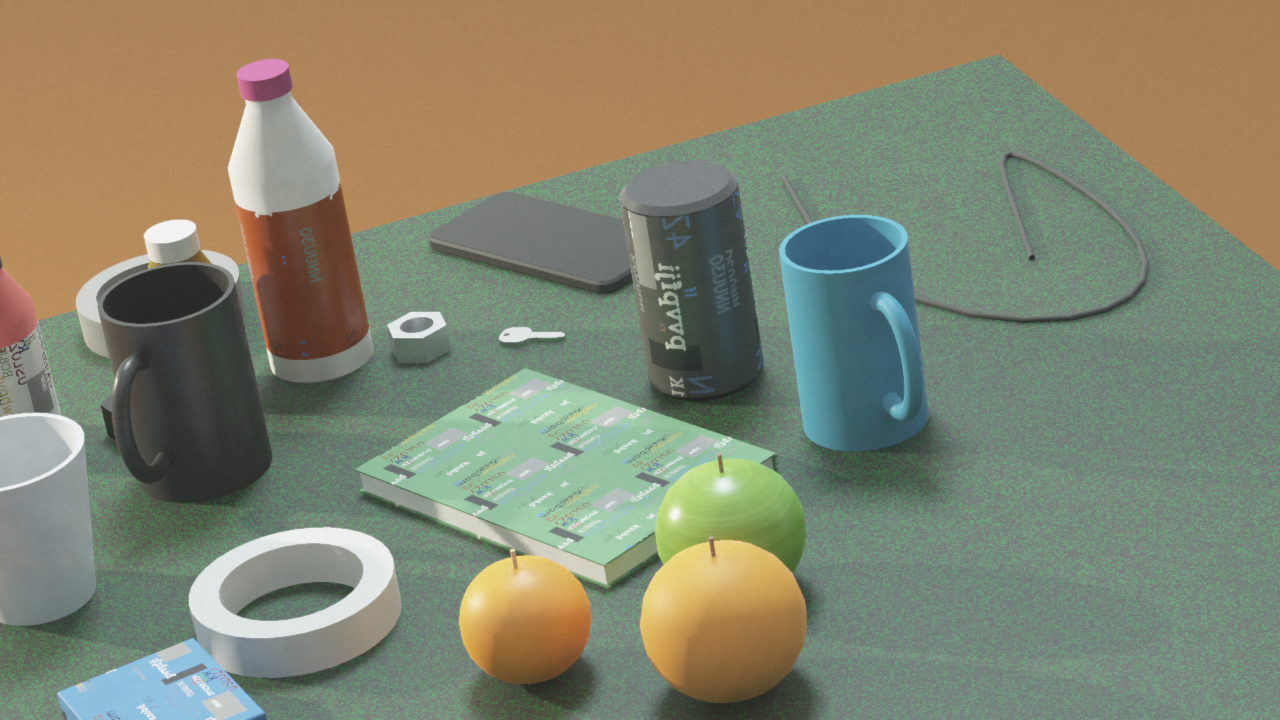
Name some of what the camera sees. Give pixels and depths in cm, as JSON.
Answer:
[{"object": "bottle", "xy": [296, 233], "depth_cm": 205.8}, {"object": "mug", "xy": [184, 383], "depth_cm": 195.9}]

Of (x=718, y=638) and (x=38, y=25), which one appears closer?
(x=718, y=638)

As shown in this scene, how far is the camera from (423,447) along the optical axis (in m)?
1.981

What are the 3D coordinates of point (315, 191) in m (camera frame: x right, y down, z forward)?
(-0.186, -0.096, 2.053)

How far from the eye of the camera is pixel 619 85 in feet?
14.576

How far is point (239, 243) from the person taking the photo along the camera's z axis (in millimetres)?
4189

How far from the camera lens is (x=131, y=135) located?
14.844 ft

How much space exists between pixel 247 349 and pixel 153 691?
280mm

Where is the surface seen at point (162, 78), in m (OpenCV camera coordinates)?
(-0.623, -0.367, 4.680)

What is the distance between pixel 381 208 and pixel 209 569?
2363 mm

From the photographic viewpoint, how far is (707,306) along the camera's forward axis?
1.982m

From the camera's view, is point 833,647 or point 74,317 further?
point 74,317

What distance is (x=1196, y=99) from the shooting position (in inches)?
163.90

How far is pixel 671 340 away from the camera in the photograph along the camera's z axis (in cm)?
199.5

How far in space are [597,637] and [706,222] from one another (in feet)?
0.888

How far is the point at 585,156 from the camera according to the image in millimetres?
4267

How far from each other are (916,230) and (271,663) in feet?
1.807

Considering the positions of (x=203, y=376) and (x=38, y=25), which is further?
(x=38, y=25)
